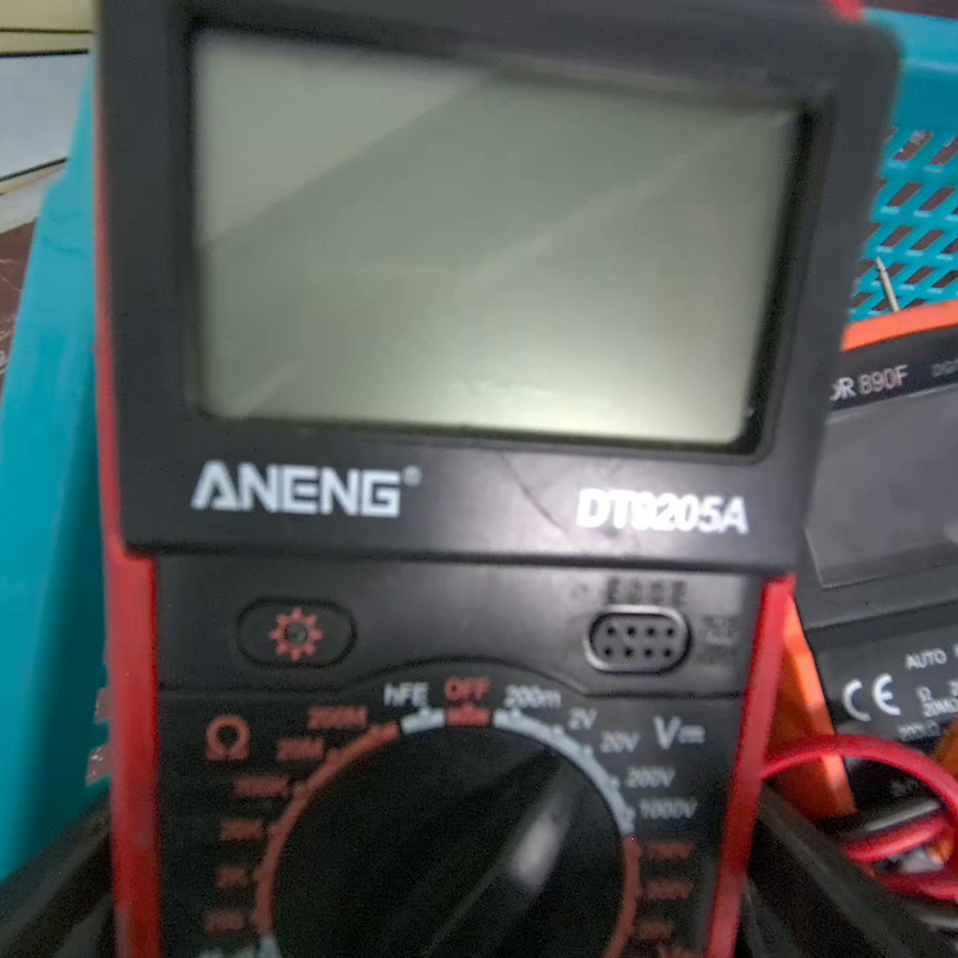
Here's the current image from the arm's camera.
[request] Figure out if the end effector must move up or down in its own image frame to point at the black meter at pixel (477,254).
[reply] up
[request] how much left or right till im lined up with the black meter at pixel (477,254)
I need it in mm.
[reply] 5 right
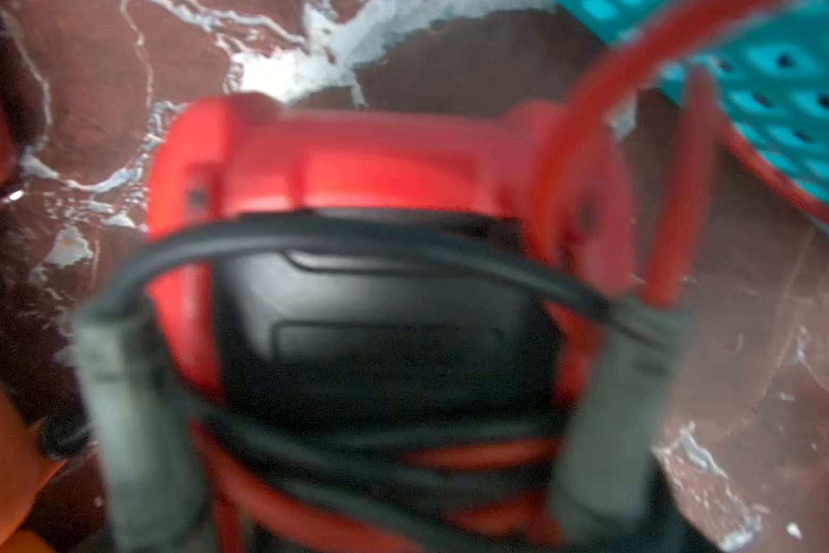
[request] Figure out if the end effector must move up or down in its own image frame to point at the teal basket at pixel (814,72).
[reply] up
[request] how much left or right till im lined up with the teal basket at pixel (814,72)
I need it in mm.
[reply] 66 right
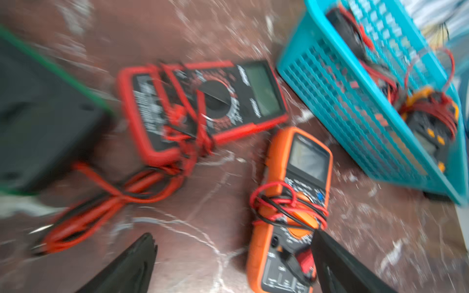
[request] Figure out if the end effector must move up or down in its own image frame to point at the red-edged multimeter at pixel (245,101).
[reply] up
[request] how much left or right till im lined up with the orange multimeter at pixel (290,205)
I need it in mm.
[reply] 60 right
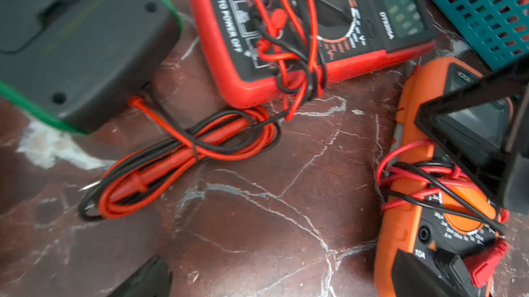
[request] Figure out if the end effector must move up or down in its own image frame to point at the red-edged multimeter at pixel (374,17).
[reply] up
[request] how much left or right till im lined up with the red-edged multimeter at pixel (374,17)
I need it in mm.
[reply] 69 right
